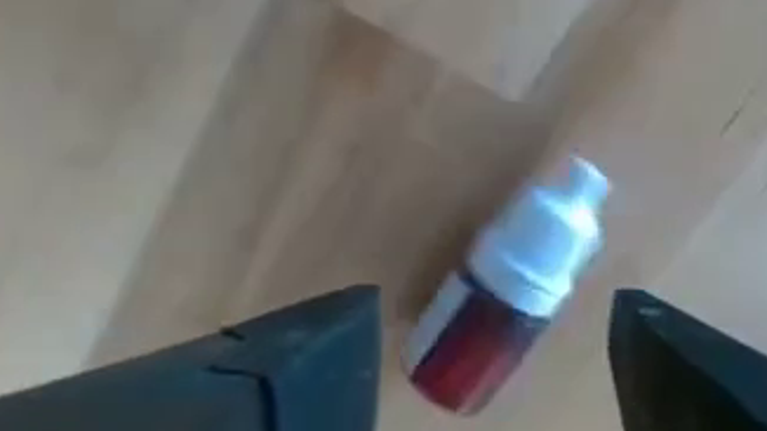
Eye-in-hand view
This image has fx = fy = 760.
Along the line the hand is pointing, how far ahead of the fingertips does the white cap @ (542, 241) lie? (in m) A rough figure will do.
Roughly 0.02 m.
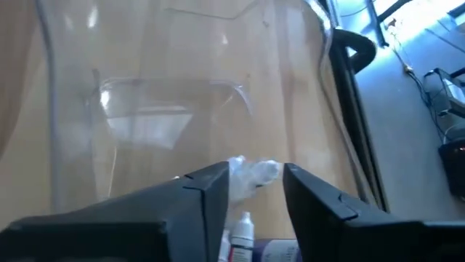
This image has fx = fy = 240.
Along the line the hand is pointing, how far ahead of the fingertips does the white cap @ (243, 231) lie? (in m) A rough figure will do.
Roughly 0.04 m.
